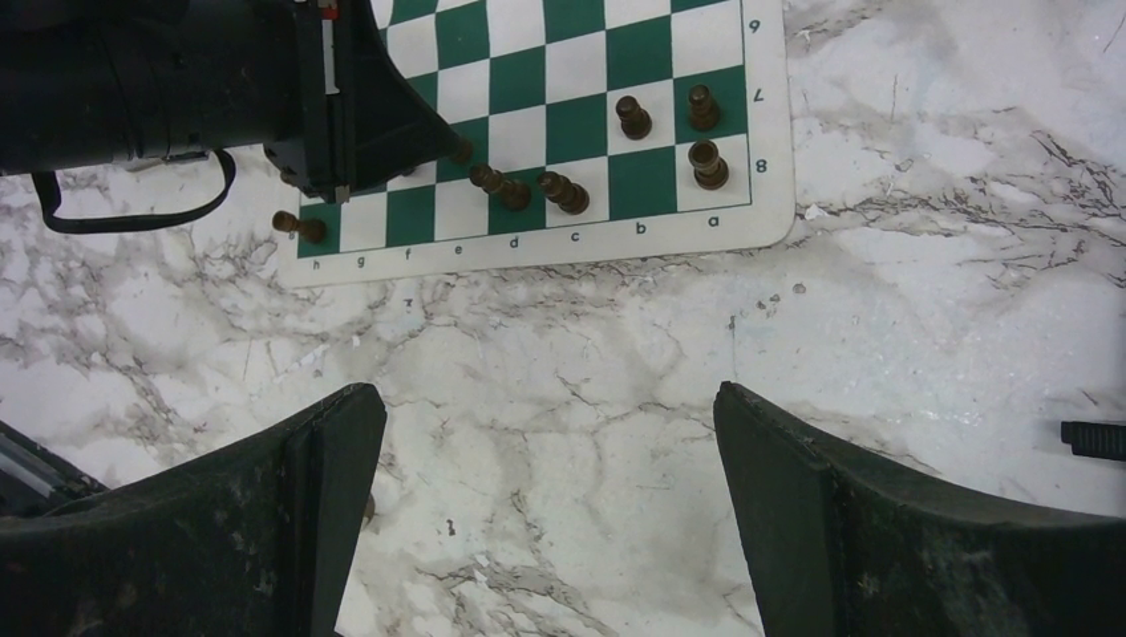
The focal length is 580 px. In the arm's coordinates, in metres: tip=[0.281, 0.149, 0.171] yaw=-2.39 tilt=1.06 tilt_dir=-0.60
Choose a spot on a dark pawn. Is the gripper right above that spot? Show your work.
Dark pawn: pixel (564, 193)
Where the gripper would land: (670, 401)
Gap right in the image: about -0.044 m
Gap up in the image: about 0.107 m
Image right, in the arm's axes = (cos(yaw), sin(yaw)) = (cos(-2.39), sin(-2.39)) = (-0.731, -0.683)
Image up, in the arm's axes = (-sin(yaw), cos(yaw)) = (0.683, -0.731)
Move = gap right * image right + gap up * image up = -0.044 * (-0.731, -0.683) + 0.107 * (0.683, -0.731) = (0.105, -0.048) m
New position = tip + move = (0.281, 0.149) + (0.105, -0.048) = (0.386, 0.101) m
Length of the move = sqrt(0.105^2 + (-0.048)^2) = 0.115 m
Lined up (within 0.02 m)? 0.115 >= 0.02, so no
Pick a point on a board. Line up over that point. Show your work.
Board: pixel (522, 67)
Where the gripper would land: (670, 401)
Gap right in the image: about -0.078 m
Gap up in the image: about 0.198 m
Image right, in the arm's axes = (cos(yaw), sin(yaw)) = (cos(-2.39), sin(-2.39)) = (-0.731, -0.683)
Image up, in the arm's axes = (-sin(yaw), cos(yaw)) = (0.683, -0.731)
Move = gap right * image right + gap up * image up = -0.078 * (-0.731, -0.683) + 0.198 * (0.683, -0.731) = (0.192, -0.091) m
New position = tip + move = (0.281, 0.149) + (0.192, -0.091) = (0.473, 0.058) m
Length of the move = sqrt(0.192^2 + (-0.091)^2) = 0.212 m
Lined up before the move (within 0.02 m)? 0.212 >= 0.02, so no
